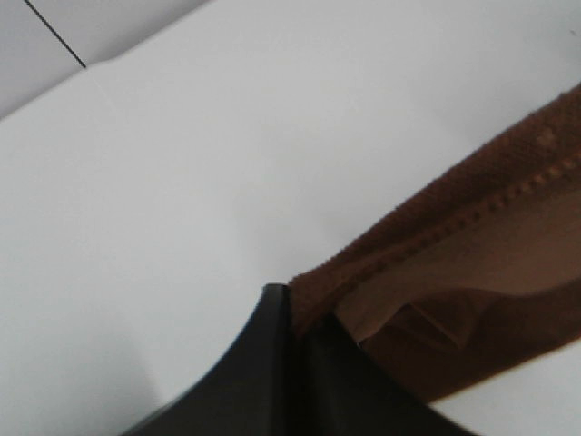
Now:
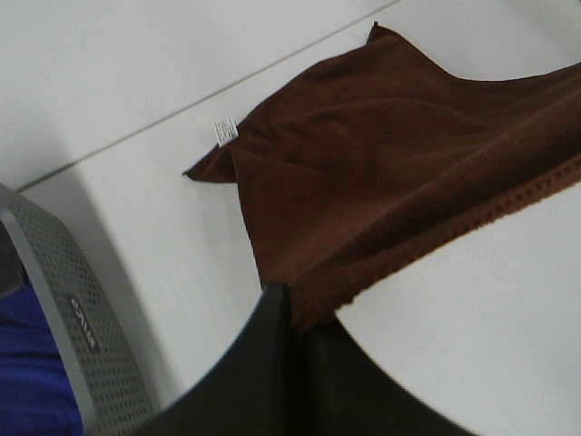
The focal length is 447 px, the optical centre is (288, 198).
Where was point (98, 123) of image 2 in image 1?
[192, 354]
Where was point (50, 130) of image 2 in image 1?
[141, 369]
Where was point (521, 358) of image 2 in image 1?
out of view
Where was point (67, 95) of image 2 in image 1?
[158, 321]
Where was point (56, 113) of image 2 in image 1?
[147, 345]
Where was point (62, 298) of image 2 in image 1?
out of view
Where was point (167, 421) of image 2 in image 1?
on the gripper
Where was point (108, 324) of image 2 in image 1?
out of view
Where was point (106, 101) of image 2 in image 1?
[200, 324]
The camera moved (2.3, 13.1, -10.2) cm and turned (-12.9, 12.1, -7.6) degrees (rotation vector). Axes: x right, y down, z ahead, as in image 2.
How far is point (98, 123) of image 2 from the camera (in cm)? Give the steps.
Match in image 1: (192, 354)
Lens distortion: small
With the camera's turn undone = (192, 354) rotated by (12.9, -12.1, 7.6) degrees = (80, 234)
Disparity in y = 234 - 123 = 111 px
Pixels from centre = 234 - 198 = 36 px
Depth = (focal length * move down - pixels from centre * move ahead) / disparity = (447 * 13.1 - 36 * (-10.2)) / 111 = (5855.7 - (-367.2)) / 111 = 6222.9 / 111 = 56.1 cm
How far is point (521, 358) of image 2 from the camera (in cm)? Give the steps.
Match in image 1: out of view, so can't triangulate
Depth by eye: about 45.6 cm
